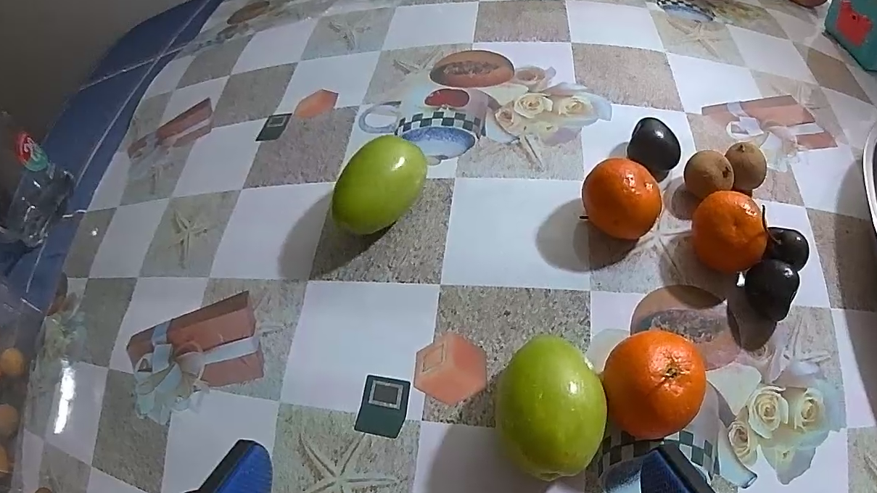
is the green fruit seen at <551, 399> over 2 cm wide Yes
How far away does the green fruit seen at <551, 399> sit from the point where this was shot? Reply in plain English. The range from the camera to the green fruit seen at <551, 399> is 13.8 cm.
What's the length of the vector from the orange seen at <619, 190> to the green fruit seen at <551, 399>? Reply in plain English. The distance separating the orange seen at <619, 190> and the green fruit seen at <551, 399> is roughly 9.4 cm.
